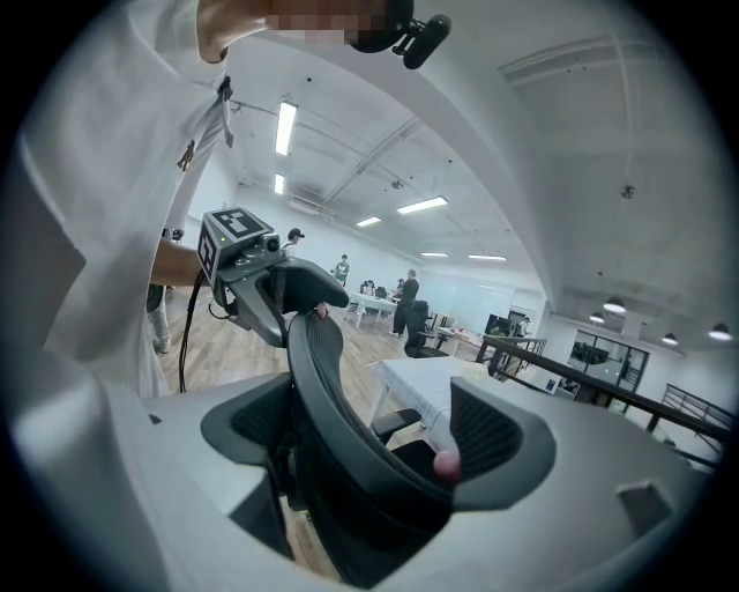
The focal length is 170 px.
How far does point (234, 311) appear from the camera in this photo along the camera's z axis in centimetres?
17.8

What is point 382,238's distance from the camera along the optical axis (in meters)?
6.208

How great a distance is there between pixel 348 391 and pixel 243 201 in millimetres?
5950

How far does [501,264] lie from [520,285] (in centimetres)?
86.4

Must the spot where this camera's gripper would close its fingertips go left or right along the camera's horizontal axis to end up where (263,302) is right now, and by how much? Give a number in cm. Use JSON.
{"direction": "left", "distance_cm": 9.1}

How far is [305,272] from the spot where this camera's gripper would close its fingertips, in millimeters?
168

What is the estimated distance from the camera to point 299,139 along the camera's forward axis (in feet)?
8.288

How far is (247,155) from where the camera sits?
2817 mm

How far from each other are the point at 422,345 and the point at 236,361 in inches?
87.93

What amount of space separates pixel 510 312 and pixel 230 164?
8.684 meters

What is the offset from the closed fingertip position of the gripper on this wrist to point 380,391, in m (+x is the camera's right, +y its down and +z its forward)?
(0.068, 0.560, 0.883)

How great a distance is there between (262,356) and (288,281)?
2057mm

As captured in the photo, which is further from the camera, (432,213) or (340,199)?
(340,199)

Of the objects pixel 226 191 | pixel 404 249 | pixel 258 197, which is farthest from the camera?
pixel 404 249

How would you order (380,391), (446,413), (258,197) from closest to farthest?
(446,413), (380,391), (258,197)

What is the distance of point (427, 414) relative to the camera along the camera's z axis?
648mm

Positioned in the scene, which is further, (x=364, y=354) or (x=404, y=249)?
(x=404, y=249)

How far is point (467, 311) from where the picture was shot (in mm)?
5167

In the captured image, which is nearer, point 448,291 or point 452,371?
point 452,371

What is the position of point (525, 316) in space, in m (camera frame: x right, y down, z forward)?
(4.576, 0.716, 4.116)

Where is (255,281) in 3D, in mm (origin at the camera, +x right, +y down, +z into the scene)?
(-123, -11, 167)

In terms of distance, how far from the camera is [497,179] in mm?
1023

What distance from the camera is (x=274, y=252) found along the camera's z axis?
0.682ft

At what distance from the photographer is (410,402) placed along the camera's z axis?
742 millimetres

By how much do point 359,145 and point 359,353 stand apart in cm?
354.6

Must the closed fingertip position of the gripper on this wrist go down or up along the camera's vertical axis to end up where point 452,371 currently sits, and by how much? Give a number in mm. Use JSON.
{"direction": "down", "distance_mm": 481}

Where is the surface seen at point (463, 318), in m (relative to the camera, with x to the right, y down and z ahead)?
(2.991, 0.856, 5.191)
